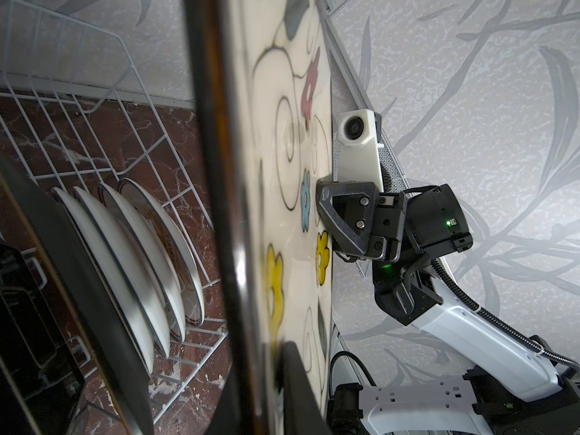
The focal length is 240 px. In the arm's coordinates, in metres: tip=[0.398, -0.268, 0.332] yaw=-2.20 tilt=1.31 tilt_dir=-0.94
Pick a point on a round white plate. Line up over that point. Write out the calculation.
Round white plate: pixel (143, 236)
Where the gripper would land: (131, 388)
Gap right in the image ≈ -0.018 m, ignoring height (the point only appears right of the landing spot because of the viewpoint)
Gap up in the image ≈ 0.109 m
Image right, in the arm's axes = (cos(yaw), sin(yaw)) = (cos(-2.20), sin(-2.20)) = (-0.589, -0.808)
Image up, in the arm's axes = (-sin(yaw), cos(yaw)) = (0.808, -0.589)
Move = gap right × image right + gap up × image up = -0.018 × (-0.589, -0.808) + 0.109 × (0.808, -0.589) = (0.099, -0.050) m
New position = tip + move = (0.398, -0.268) + (0.099, -0.050) = (0.497, -0.318) m
Distance to move = √(0.099² + (-0.050)²) = 0.111 m
Lined up already (within 0.02 m)? 0.111 ≥ 0.02, so no
